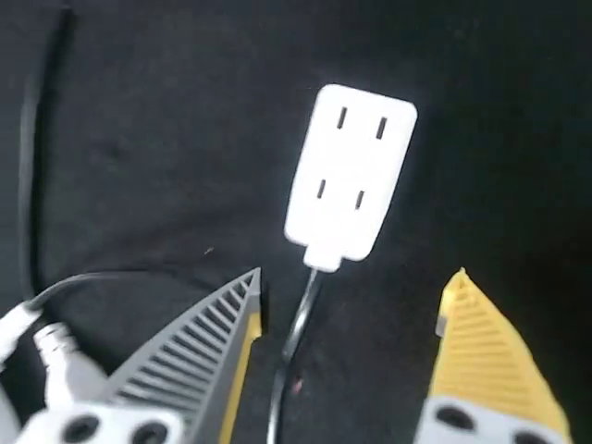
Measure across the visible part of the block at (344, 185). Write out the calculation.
Real size ≈ 5.6 cm
Opposite edges: (322, 269), (370, 92)
Size in the image = sqrt((370 - 322)^2 + (269 - 92)^2) = 183 px
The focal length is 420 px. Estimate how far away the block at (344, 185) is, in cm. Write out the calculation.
Depth = focal length * real size / size in the image = 420 * 5.6 / 183 = 12.9 cm
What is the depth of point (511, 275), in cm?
14.5
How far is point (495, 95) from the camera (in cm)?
14.0
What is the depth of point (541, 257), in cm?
14.3
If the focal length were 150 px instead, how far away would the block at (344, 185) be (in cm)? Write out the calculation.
Depth = focal length * real size / size in the image = 150 * 5.6 / 183 = 4.6 cm
